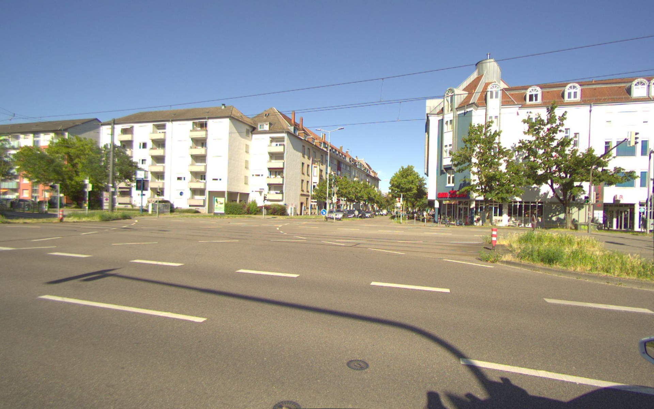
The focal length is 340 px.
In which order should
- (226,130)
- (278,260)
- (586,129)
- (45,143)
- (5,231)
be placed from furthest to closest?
(45,143) > (226,130) > (586,129) > (5,231) > (278,260)

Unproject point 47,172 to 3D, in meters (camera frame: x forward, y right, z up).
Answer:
(48.26, -40.54, 4.70)

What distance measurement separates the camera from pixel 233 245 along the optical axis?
36.3 ft

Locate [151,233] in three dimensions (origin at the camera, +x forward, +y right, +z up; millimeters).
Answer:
(14643, -7761, -1112)

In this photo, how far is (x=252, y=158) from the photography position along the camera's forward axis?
59443 mm

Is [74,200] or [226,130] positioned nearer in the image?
[226,130]

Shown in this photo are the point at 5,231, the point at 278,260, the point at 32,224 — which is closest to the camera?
the point at 278,260

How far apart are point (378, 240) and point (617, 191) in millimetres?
37406

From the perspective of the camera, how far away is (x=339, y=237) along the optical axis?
1534cm

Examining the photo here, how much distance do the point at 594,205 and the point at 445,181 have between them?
16.3 metres

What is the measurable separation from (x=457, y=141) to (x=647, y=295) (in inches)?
1492

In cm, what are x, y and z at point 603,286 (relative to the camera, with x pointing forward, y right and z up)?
(658, 537, -150)

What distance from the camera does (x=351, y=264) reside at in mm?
8243

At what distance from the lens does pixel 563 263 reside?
318 inches

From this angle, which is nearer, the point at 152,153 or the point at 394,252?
the point at 394,252

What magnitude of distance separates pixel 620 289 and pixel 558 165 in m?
31.2

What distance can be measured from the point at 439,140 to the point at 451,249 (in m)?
35.1

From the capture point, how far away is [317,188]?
61505mm

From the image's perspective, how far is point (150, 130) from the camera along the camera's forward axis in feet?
189

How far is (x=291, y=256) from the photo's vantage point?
920 centimetres

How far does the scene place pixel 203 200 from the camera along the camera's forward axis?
5402 cm

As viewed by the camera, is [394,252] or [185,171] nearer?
[394,252]

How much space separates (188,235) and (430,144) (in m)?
37.1
